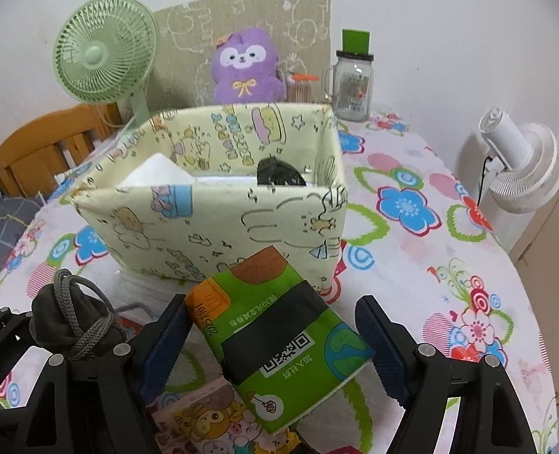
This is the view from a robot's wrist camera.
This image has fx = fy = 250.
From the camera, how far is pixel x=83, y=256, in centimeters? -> Roughly 22 centimeters from the viewpoint.
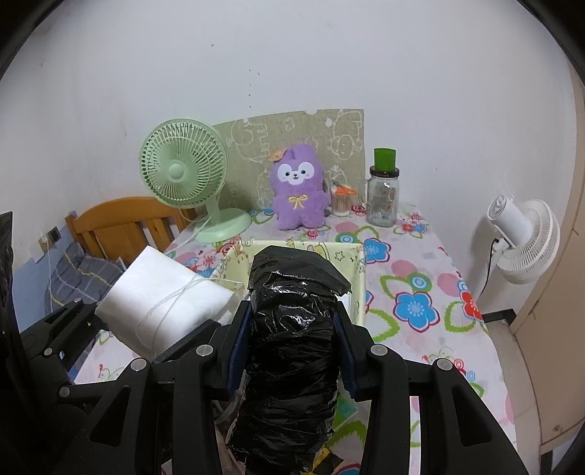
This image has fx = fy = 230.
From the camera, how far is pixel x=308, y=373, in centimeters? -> Roughly 8 centimeters from the viewpoint.
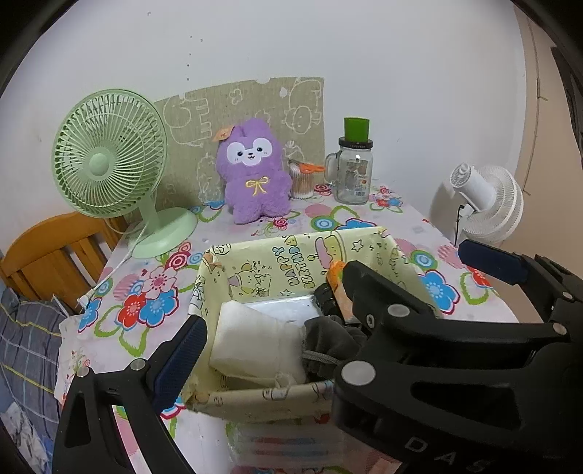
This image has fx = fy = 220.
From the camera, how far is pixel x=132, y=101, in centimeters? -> Roughly 19 centimeters from the viewpoint.
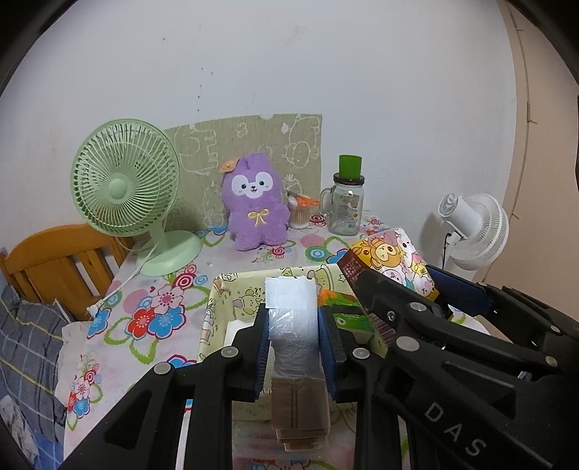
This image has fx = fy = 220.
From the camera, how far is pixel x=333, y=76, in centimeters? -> Roughly 42 centimeters from the viewpoint.
